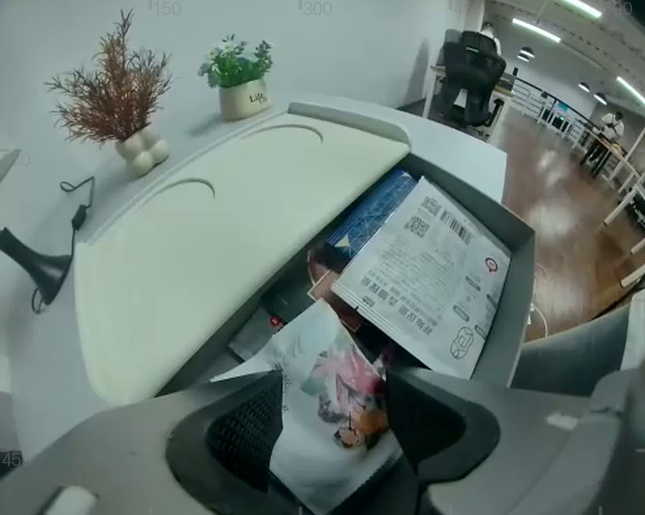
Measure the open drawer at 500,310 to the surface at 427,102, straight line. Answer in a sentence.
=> The distance from the open drawer at 500,310 to the surface at 427,102 is 86.2 inches.
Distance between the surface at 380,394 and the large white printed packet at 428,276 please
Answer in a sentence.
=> The distance from the surface at 380,394 to the large white printed packet at 428,276 is 2.8 inches.
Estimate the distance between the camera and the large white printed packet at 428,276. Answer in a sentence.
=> The camera depth at the large white printed packet at 428,276 is 4.2 inches.
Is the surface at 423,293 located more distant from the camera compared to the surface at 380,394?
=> Yes
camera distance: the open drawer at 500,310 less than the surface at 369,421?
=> No
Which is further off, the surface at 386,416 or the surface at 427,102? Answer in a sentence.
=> Checking the surface at 386,416 against the surface at 427,102, the farther from the camera turns out to be the surface at 427,102.
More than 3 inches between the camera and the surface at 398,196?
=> Yes
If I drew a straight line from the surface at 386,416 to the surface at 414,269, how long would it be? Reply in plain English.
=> Straight-line distance, the surface at 386,416 to the surface at 414,269: 3.2 inches.
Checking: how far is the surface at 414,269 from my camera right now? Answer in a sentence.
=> The camera is separated from the surface at 414,269 by 4.2 inches.
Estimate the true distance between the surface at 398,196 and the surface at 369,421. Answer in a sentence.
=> The vector from the surface at 398,196 to the surface at 369,421 has a length of 5.5 inches.
